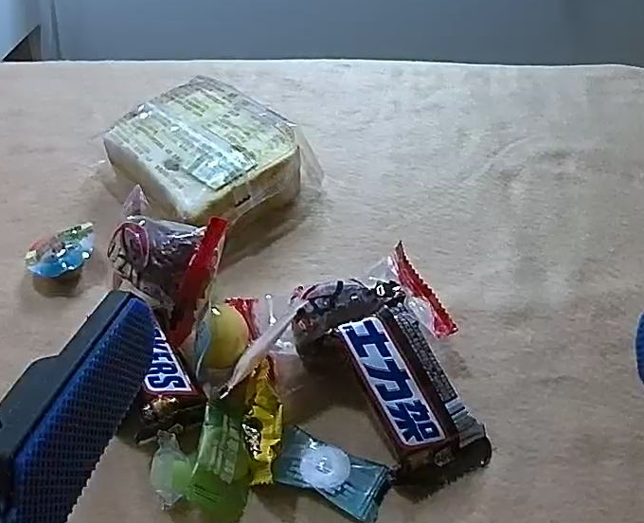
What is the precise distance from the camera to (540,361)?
24.7 centimetres

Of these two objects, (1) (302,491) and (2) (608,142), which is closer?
(1) (302,491)

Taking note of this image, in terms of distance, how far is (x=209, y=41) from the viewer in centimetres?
84.8

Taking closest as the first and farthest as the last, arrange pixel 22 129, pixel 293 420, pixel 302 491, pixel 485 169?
1. pixel 302 491
2. pixel 293 420
3. pixel 485 169
4. pixel 22 129

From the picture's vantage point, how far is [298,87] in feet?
1.384

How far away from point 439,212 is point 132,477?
213 mm

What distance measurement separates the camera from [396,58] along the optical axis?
852 millimetres

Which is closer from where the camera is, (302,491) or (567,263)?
(302,491)

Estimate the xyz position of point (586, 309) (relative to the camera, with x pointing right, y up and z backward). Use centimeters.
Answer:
(12.7, -2.8, -26.5)

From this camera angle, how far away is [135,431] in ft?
0.746

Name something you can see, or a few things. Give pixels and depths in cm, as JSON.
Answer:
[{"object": "wrapped bread loaf", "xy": [207, 153], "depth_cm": 31.0}, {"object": "tan-covered table", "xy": [577, 199], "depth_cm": 32.4}, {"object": "small round candy", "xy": [62, 258], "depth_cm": 27.5}]

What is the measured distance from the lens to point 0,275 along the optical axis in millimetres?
289

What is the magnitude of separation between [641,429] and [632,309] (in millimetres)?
69

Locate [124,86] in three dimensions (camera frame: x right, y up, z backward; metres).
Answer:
(-0.159, 0.131, -0.429)

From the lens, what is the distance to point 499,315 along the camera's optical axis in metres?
0.267

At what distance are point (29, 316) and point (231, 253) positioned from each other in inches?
4.42

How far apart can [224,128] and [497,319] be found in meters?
0.180

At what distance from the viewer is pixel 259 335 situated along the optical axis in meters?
0.230
